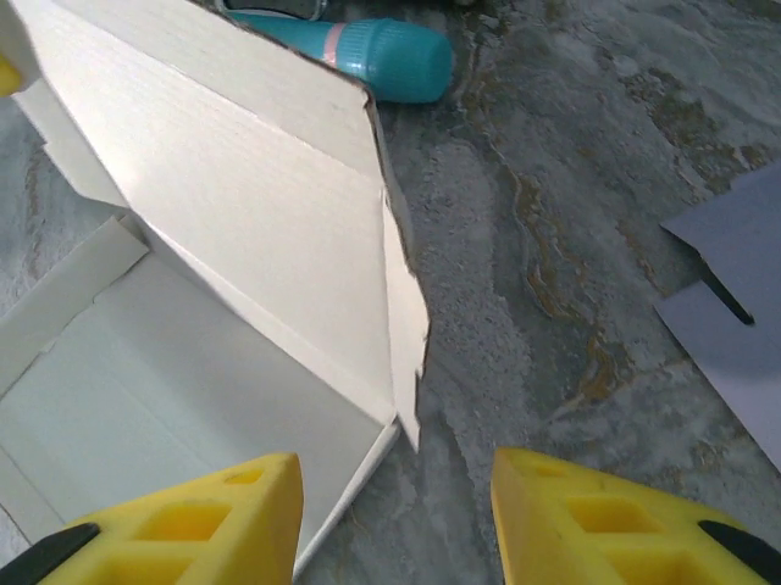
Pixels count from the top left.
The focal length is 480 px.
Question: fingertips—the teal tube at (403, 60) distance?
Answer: Approx. 0.235 meters

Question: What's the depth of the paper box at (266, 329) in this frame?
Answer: Approx. 0.241 meters

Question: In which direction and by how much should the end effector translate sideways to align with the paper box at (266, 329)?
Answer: 0.064 meters to the left

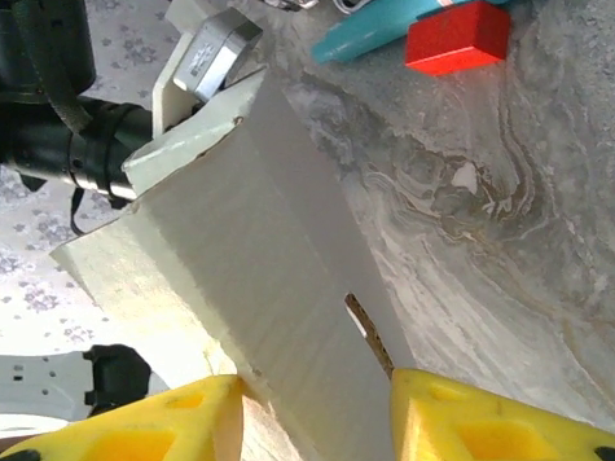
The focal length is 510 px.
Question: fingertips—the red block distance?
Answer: Approx. 0.262 meters

